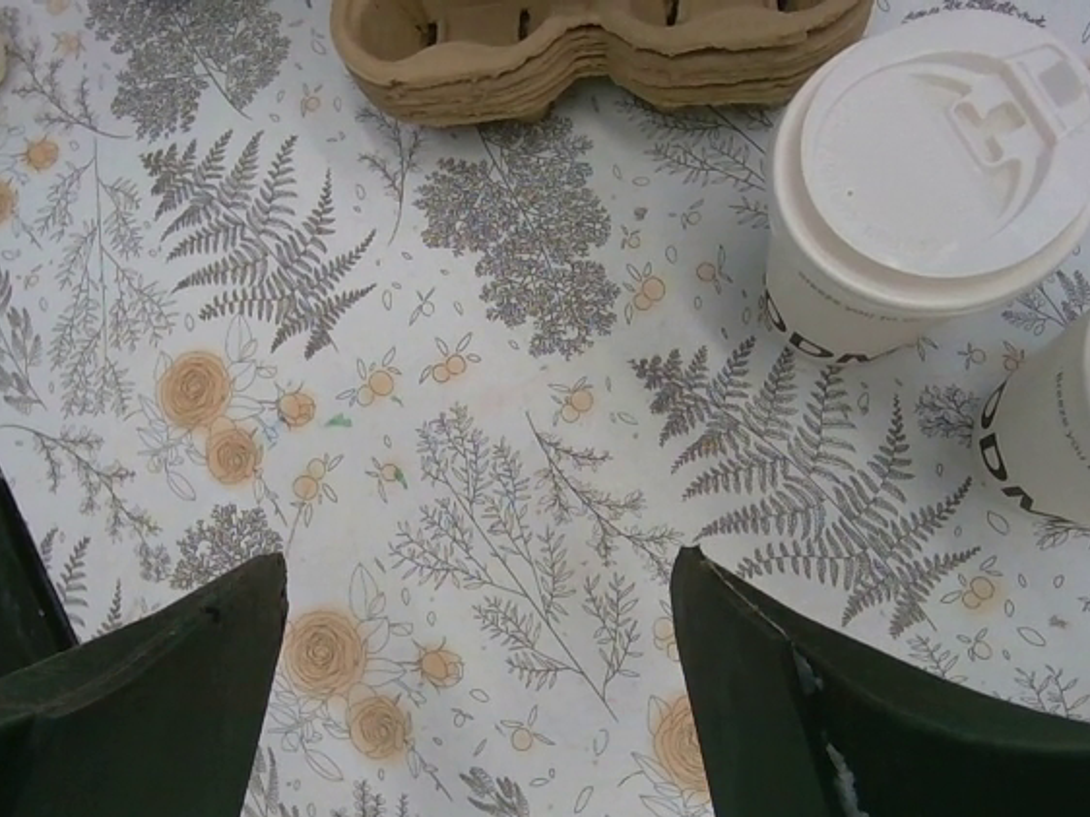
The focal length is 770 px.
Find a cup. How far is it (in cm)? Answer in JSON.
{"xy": [941, 175], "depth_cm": 21.2}
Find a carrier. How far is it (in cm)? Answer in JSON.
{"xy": [602, 47], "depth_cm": 30.2}
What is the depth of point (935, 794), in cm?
6.3
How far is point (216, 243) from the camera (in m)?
0.39
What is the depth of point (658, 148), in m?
0.35
